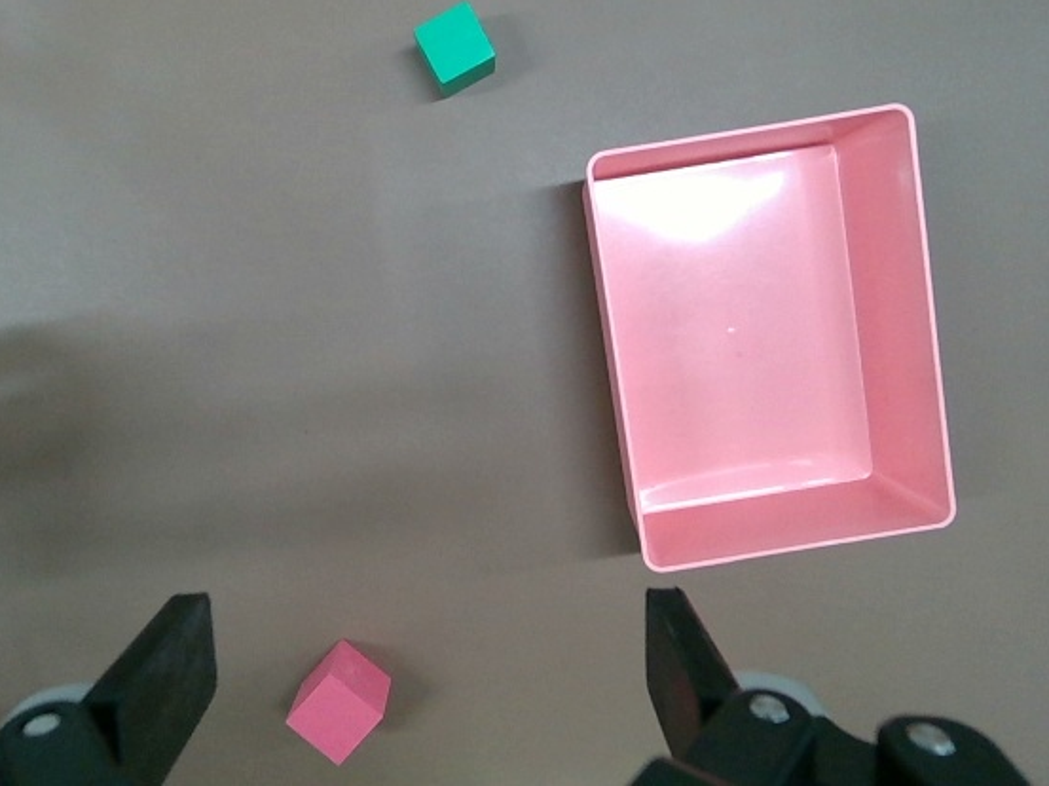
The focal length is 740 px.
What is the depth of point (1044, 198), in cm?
63.1
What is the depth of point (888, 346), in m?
0.60
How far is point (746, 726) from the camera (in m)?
0.10
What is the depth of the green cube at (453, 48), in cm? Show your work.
Real span ≈ 5.3 cm
Endpoints: (426, 63), (487, 32)
Apparent span = √((487 - 426)² + (63 - 32)²) = 68 px
Distance = focal length · real span / apparent span = 740 · 5.3 / 68 = 57.7 cm
